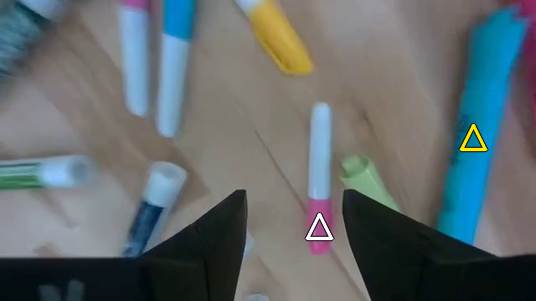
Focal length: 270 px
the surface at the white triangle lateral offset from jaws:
Right by 2 cm.
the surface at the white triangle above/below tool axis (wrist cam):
Down by 4 cm.
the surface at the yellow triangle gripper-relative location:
Right by 9 cm, then up by 2 cm, then forward by 3 cm.
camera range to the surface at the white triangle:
15 cm.
